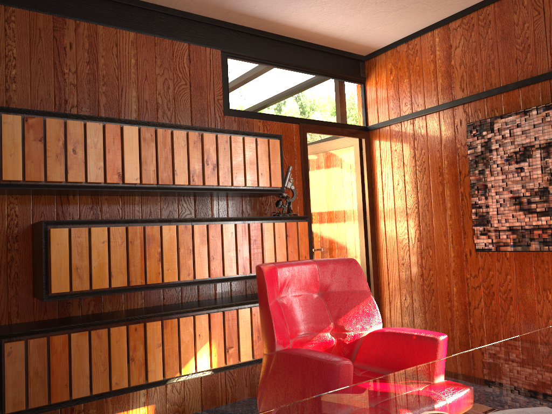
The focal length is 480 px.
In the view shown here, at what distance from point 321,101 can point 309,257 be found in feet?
4.36

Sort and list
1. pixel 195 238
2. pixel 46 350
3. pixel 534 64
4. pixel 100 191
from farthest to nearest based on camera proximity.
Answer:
1. pixel 534 64
2. pixel 195 238
3. pixel 100 191
4. pixel 46 350

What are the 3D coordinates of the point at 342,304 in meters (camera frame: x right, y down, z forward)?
(0.31, 0.45, 2.22)

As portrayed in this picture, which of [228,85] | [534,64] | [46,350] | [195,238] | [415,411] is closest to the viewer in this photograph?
[415,411]

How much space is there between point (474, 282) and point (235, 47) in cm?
232

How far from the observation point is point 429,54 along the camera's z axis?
11.7ft

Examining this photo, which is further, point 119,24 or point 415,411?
point 119,24

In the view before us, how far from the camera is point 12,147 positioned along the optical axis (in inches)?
88.2

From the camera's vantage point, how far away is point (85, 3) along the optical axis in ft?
9.18

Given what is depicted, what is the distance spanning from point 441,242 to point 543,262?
28.7 inches

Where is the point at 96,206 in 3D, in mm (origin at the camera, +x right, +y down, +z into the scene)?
(-1033, -5, 2746)

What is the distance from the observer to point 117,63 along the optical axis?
9.45 feet

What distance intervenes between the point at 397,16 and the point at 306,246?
5.70 ft

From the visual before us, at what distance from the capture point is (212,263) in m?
2.78

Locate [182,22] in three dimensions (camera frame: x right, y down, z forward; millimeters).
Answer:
(-616, -1212, 3147)

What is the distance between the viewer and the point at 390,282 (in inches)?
153

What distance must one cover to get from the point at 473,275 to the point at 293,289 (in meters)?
1.67

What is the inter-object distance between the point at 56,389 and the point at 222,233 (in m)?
1.17

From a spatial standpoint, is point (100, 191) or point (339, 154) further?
point (339, 154)

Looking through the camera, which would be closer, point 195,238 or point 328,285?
point 328,285

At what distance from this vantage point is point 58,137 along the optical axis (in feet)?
7.74

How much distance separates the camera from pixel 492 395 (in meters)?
1.24

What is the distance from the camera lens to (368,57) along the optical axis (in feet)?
13.3
